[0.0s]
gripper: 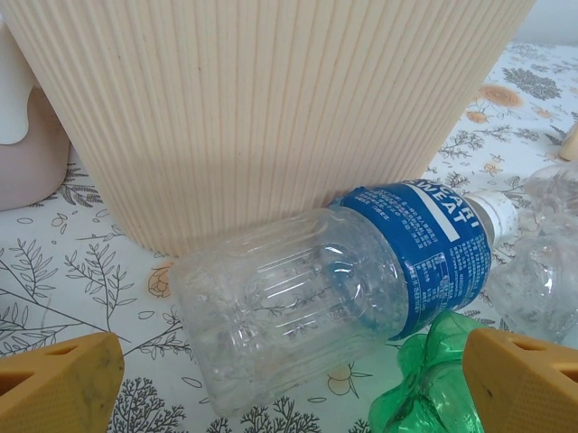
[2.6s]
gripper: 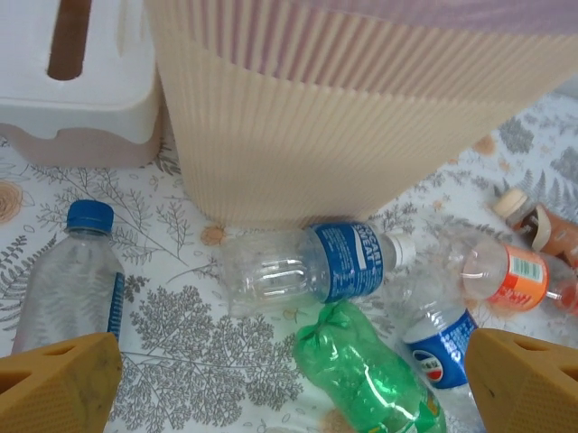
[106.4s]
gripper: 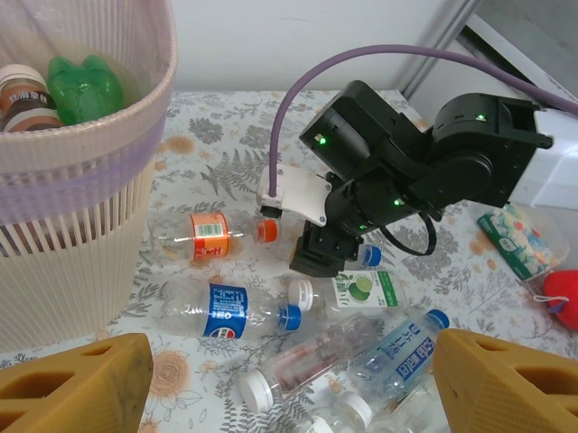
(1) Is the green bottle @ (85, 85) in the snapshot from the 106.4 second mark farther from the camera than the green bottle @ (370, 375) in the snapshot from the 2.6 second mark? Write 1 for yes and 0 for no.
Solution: 1
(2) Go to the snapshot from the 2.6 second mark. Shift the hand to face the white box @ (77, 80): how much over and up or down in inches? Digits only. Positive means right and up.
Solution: -5.9, +2.0
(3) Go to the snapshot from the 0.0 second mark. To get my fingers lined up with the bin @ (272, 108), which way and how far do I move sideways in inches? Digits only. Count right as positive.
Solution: -0.3
